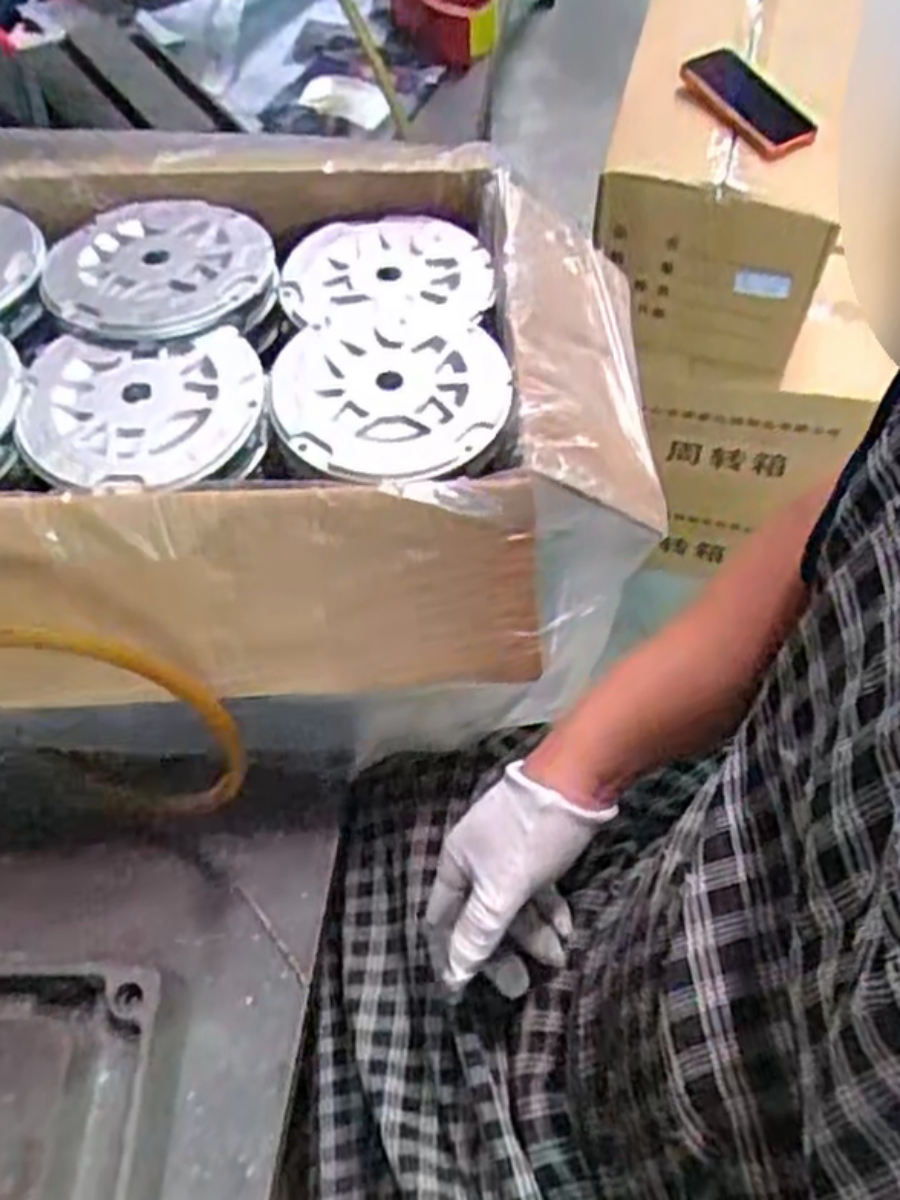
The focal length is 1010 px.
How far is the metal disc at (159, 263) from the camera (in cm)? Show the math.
Edge pixels: (41, 275), (278, 275)
Real size ≈ 15.0 cm
Size in the image = 278 - 41 = 237 px
Depth = focal length · real size / size in the image = 1010 · 15.0 / 237 = 63.9 cm
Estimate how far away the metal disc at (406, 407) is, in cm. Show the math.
Edge pixels: (270, 397), (514, 397)
Real size ≈ 14.2 cm
Size in the image = 514 - 270 = 244 px
Depth = focal length · real size / size in the image = 1010 · 14.2 / 244 = 58.8 cm
